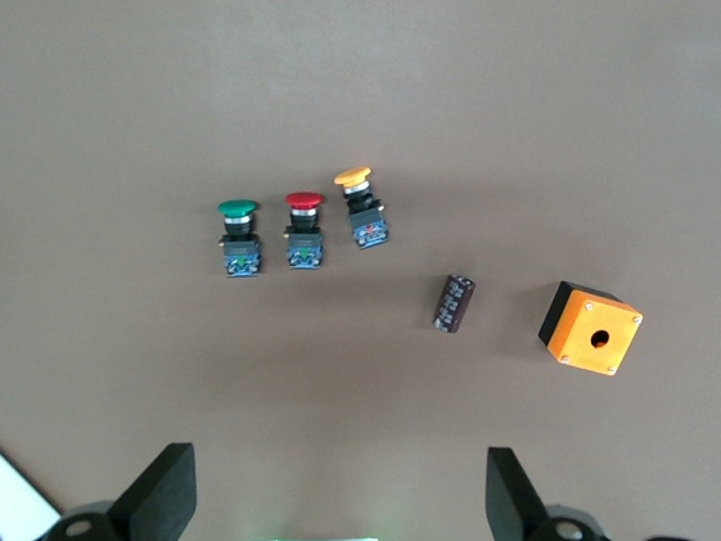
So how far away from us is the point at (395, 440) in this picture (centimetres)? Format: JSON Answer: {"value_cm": 63.9}
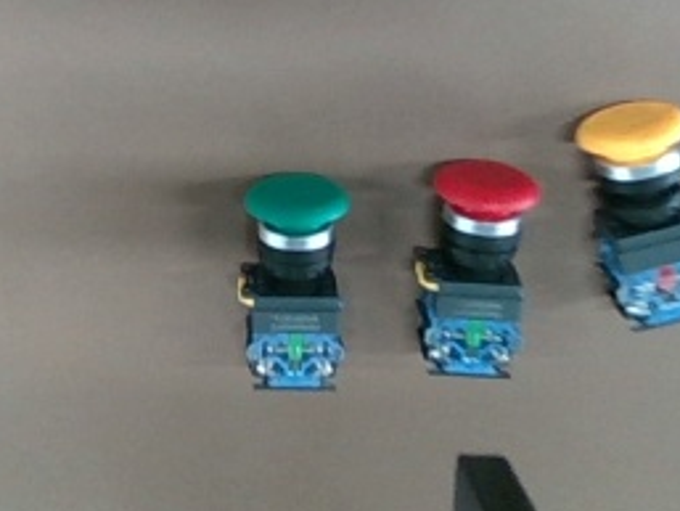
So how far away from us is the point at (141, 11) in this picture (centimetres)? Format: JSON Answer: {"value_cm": 36.9}
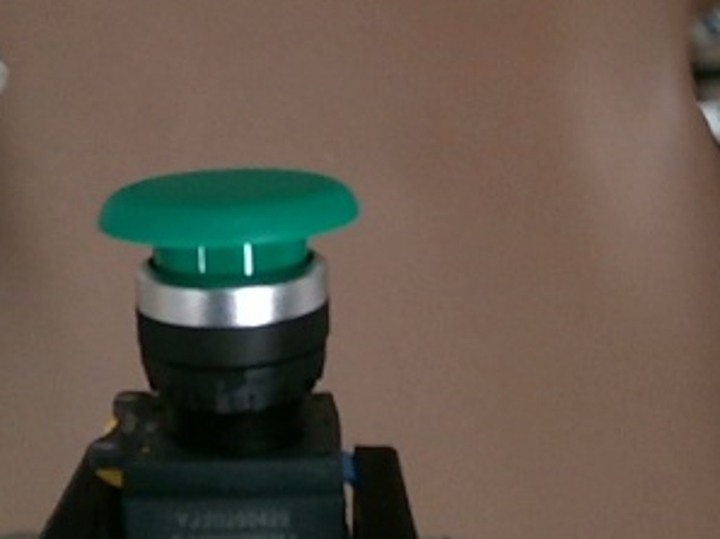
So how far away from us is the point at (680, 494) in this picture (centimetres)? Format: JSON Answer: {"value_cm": 59.0}
